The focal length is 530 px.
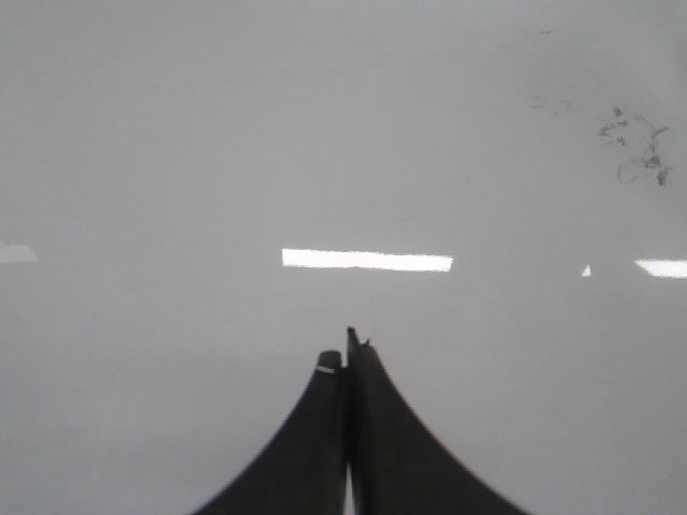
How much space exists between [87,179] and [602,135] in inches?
14.47

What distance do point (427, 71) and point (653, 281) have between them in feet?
0.713

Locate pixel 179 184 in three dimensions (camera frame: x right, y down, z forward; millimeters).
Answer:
(-113, -43, 374)

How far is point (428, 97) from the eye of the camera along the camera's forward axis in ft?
1.269

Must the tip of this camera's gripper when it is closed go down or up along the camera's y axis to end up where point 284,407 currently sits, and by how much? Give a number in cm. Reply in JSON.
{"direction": "down", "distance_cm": 7.7}

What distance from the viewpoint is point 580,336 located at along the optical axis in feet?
1.200

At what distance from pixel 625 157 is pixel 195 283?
31.7 cm

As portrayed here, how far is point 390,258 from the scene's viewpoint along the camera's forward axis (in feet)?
1.215

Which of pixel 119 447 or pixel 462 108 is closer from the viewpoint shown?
pixel 119 447

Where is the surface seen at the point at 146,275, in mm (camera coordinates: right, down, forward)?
(-133, 21, 364)

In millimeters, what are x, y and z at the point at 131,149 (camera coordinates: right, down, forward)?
(-148, -68, 377)

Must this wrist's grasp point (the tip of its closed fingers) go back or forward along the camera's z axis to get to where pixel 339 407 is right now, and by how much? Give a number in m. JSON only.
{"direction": "back", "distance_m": 0.029}

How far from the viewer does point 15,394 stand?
0.353 meters

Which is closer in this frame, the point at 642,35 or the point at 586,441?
the point at 586,441

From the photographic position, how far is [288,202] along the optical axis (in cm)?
37.4

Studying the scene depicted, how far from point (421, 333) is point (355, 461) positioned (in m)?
0.283

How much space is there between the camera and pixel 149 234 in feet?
1.206

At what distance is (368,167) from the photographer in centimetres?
37.9

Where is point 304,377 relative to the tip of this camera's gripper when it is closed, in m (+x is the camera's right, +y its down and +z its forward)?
(-0.028, 0.058, 0.243)

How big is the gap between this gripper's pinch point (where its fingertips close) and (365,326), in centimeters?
24.9

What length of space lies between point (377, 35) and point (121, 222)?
0.227 m

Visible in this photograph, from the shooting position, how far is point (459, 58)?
0.391 metres

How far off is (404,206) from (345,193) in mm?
43

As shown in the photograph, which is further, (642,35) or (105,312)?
(642,35)

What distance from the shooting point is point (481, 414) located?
35.9cm
